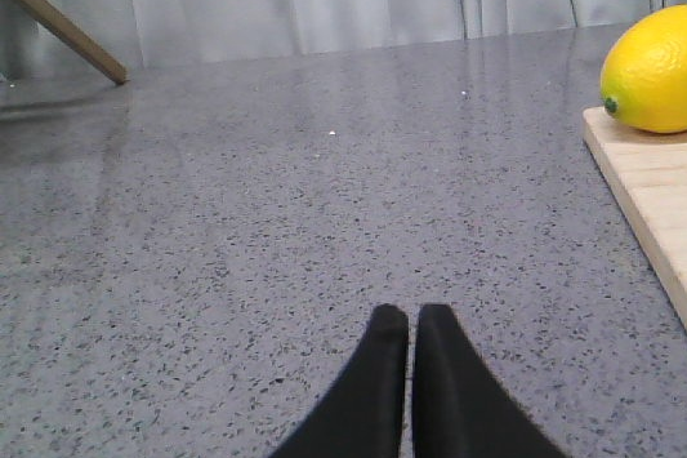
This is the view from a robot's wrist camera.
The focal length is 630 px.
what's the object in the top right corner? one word Lemon
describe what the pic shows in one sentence A dark gripper points out over a mostly empty speckled gray countertop, with a yellow lemon on a light wooden board at the right edge and a piece of brown wood at the top left.
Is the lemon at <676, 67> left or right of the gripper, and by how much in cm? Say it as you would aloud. right: fourteen centimetres
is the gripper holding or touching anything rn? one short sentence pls The gripper isn't holding anything; its dark jaws look closed and empty.
